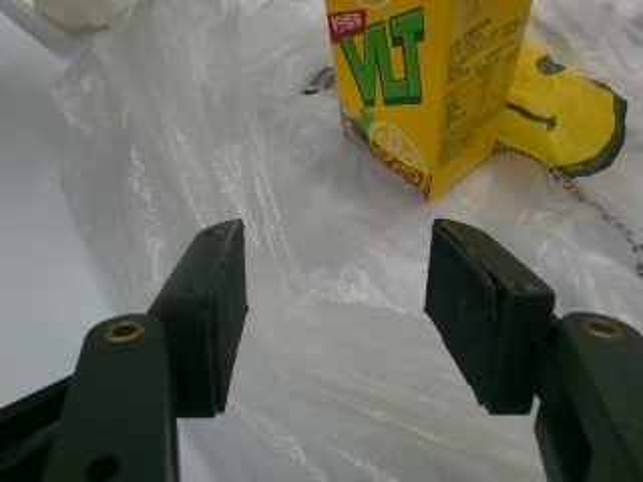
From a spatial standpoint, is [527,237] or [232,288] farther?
[527,237]

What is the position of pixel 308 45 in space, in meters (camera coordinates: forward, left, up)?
(0.281, 0.009, 0.126)

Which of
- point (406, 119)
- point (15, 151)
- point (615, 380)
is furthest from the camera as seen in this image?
point (15, 151)

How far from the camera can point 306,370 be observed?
0.530 feet

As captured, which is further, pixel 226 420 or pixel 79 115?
pixel 79 115

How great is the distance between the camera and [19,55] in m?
0.352

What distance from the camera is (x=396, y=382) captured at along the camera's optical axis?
15.3cm

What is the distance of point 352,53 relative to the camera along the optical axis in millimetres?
174

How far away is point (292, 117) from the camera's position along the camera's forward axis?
0.242 metres

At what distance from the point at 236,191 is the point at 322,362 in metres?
0.100

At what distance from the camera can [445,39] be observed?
0.131 m

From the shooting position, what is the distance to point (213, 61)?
280 millimetres

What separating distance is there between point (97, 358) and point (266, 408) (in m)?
0.106

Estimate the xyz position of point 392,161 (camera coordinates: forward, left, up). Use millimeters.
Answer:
(199, -32, 36)

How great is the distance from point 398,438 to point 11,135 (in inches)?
12.10

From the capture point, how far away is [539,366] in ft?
0.234

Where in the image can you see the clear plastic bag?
(220, 129)

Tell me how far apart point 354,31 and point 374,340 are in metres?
0.117
